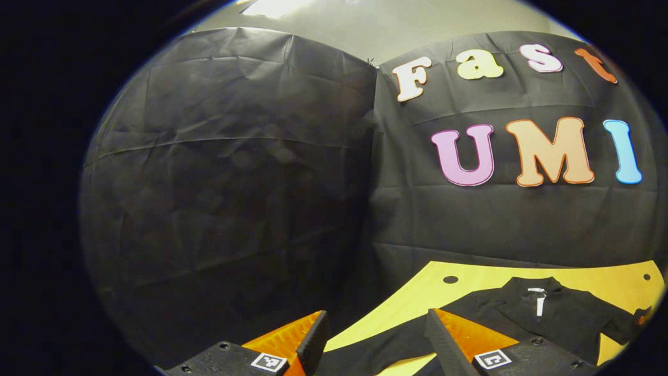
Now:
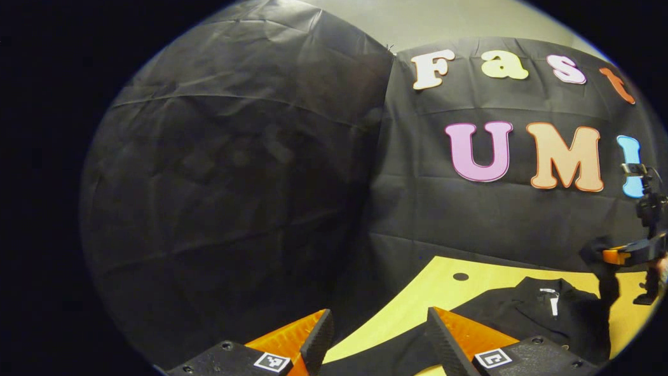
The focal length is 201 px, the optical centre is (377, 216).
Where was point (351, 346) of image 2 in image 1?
[342, 341]
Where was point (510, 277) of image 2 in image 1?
[498, 277]
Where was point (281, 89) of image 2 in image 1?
[268, 126]
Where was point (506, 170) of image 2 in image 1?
[492, 172]
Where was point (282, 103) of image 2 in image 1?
[272, 138]
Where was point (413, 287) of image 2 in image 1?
[403, 290]
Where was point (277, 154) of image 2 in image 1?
[274, 184]
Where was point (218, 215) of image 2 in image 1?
[231, 239]
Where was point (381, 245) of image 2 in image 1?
[384, 253]
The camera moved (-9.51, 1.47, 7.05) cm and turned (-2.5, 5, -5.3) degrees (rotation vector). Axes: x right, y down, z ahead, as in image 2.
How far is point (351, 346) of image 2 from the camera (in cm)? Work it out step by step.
Same point in image 1: (342, 341)
Lens distortion: too large to triangulate
Depth by eye ≈ 31.5 cm
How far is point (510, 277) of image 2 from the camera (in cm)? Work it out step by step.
Same point in image 1: (498, 277)
Lens distortion: too large to triangulate
Depth by eye ≈ 51.9 cm
